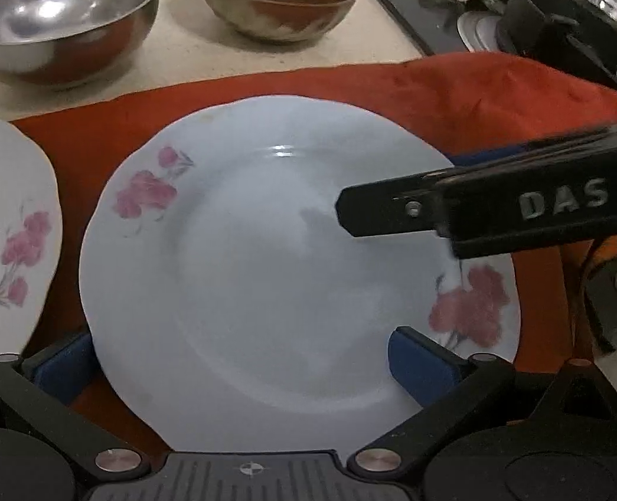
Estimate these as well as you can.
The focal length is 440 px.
How much distance separates the camera from the point at [25, 269]? Tell me briefly. 13.9 cm, roughly.
How much distance separates the camera from the light blue floral plate @ [252, 265]? Tell me briefly. 16.8 cm, roughly.
How much distance separates the camera from the point at [427, 82]? Tell me briefly. 25.9 cm, roughly.
How much distance separates the camera from the red cloth @ [459, 94]? Tell me briefly. 24.9 cm, roughly.
How much distance separates the camera from the point at [517, 180]? Tell me briefly. 9.1 cm, roughly.
How much distance separates the camera from the point at [281, 193]? Tell me briefly. 18.9 cm, roughly.
Who is nearer to the camera, the point at [135, 215] or the point at [223, 16]? Tell me briefly. the point at [135, 215]
